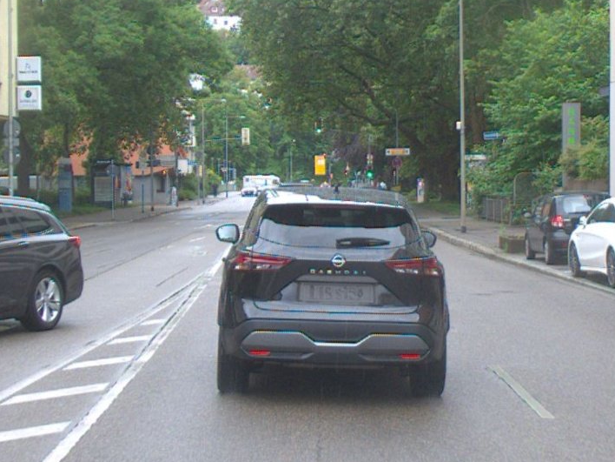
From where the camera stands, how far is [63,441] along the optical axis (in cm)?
956

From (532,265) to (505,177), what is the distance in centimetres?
2832

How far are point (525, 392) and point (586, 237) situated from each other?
12649 millimetres

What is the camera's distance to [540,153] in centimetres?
5019

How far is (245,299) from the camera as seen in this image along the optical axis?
10123 millimetres

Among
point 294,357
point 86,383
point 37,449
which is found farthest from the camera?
point 86,383

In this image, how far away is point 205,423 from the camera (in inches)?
414

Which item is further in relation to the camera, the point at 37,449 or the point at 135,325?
the point at 135,325

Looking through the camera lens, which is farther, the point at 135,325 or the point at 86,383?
the point at 135,325

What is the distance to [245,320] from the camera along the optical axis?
10.2 m

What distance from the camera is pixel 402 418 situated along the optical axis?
10.4 m

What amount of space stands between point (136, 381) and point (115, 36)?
50.1 meters

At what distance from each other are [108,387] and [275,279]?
2570mm

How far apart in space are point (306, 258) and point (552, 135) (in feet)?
130

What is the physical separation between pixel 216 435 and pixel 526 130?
4004cm

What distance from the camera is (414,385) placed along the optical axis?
10.2m

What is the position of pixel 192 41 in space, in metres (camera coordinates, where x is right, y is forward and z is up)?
(-5.38, 65.98, 8.47)

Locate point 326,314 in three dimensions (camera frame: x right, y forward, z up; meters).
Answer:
(0.13, 10.14, -0.58)

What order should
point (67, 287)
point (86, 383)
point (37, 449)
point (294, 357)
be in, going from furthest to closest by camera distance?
1. point (67, 287)
2. point (86, 383)
3. point (294, 357)
4. point (37, 449)

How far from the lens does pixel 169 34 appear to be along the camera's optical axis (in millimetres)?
66100

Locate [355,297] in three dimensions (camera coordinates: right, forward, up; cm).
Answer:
(35, 1013, -46)

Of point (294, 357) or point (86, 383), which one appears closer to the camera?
point (294, 357)

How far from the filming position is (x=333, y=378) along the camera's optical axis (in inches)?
399
